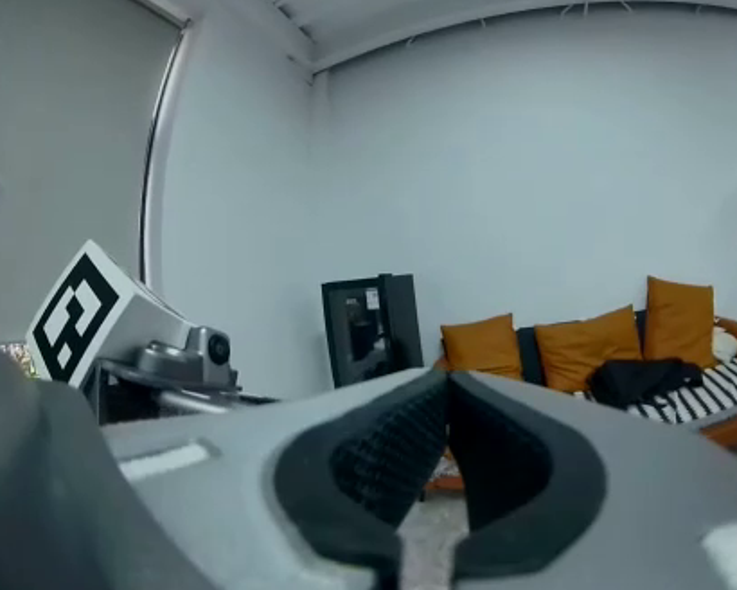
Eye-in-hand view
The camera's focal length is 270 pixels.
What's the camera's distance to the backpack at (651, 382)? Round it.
From the viewpoint of this photo, the backpack at (651, 382) is 0.71 m away.
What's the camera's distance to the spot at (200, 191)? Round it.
From the viewpoint of this photo, the spot at (200, 191) is 1.25 m away.
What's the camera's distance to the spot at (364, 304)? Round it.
From the viewpoint of this photo, the spot at (364, 304) is 1.38 m away.
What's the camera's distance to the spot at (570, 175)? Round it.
From the viewpoint of this photo, the spot at (570, 175) is 1.10 m away.
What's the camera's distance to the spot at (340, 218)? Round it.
From the viewpoint of this photo, the spot at (340, 218) is 1.88 m away.
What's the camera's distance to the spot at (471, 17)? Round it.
From the viewpoint of this photo, the spot at (471, 17) is 1.11 m away.
